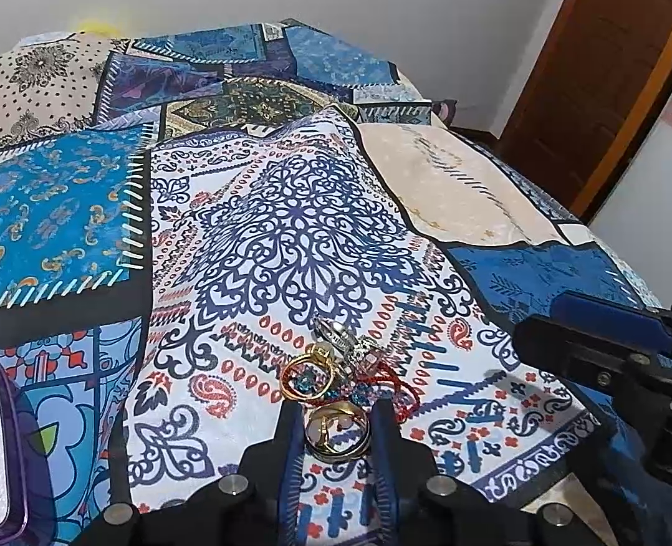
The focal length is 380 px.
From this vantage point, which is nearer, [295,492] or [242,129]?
[295,492]

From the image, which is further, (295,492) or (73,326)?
(73,326)

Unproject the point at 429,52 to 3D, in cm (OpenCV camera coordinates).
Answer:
(43.6, -106.9, 158.4)

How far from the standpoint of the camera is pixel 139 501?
0.091 m

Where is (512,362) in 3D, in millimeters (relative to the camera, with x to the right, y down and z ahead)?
(76, 37, 149)

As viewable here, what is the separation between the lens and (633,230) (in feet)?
3.071

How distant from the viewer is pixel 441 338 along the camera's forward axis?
16.1 centimetres

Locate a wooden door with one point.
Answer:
[613, 40]

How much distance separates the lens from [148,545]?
0.056 metres

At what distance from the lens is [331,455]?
0.113 m

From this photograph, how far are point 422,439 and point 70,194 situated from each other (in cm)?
26.7

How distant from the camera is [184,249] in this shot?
0.209 m

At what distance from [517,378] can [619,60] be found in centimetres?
193.5

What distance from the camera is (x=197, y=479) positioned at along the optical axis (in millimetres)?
101

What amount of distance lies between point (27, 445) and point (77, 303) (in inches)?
3.51

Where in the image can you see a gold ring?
(336, 432)

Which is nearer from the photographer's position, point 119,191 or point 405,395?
point 405,395

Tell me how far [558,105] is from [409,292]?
2.034m

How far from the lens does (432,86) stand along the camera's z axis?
1.752m
